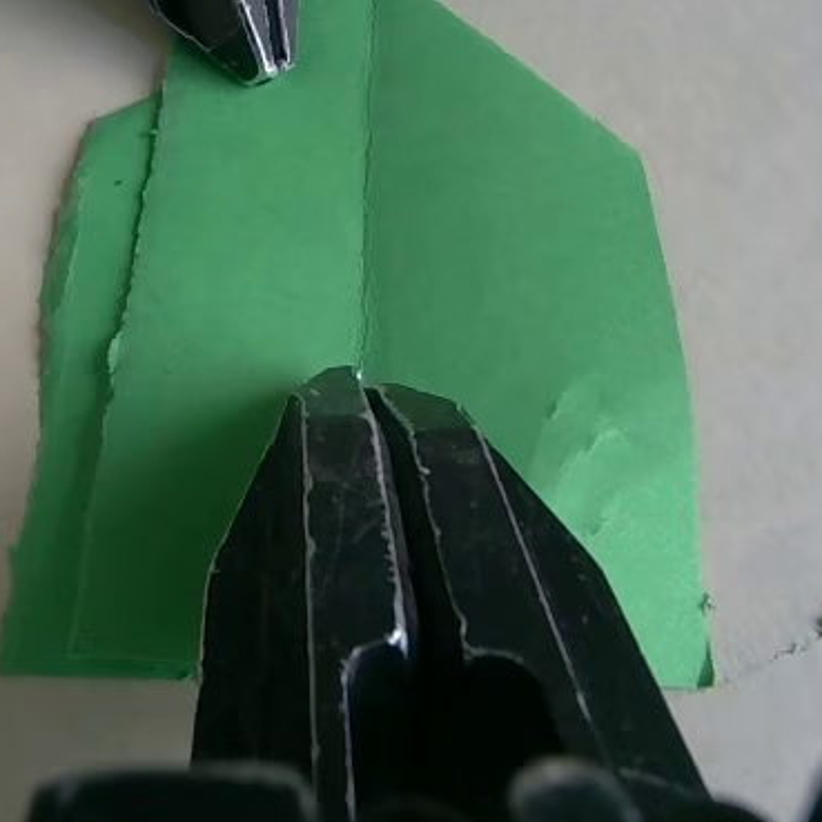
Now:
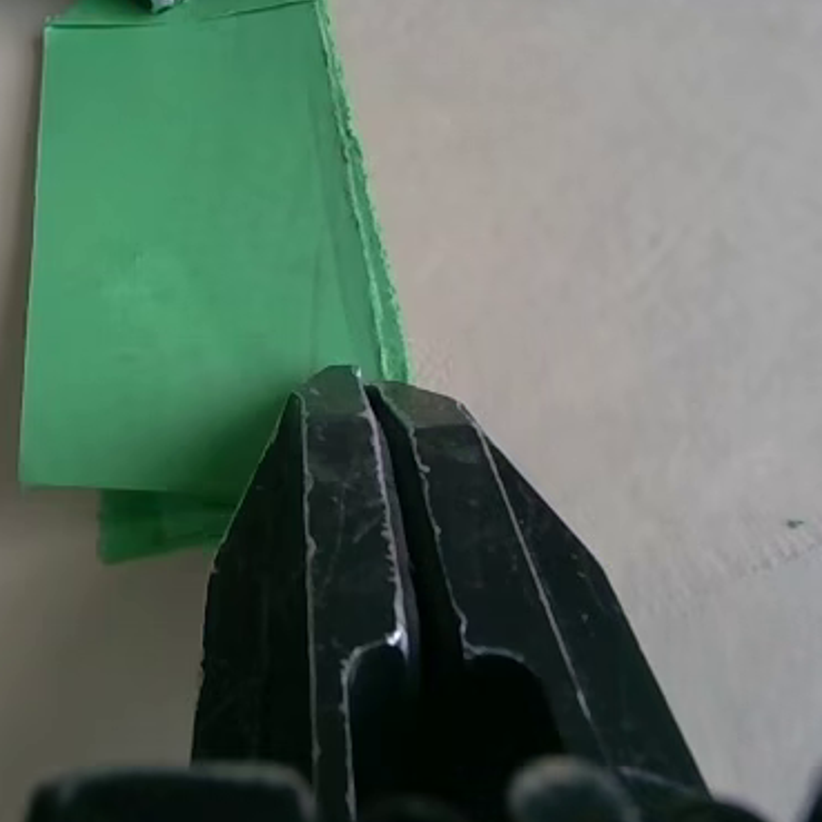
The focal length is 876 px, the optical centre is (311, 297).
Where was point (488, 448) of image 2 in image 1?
on the gripper
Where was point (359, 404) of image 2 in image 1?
on the gripper
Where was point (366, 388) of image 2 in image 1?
on the gripper
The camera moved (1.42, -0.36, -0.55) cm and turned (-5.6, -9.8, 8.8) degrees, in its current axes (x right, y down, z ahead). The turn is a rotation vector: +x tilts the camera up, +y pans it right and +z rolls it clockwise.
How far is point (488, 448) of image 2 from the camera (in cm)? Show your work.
Same point in image 1: it moves with the camera, so can't triangulate
Depth ≈ 8.2 cm
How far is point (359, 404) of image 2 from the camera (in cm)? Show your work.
Same point in image 1: it moves with the camera, so can't triangulate
Depth ≈ 8.9 cm
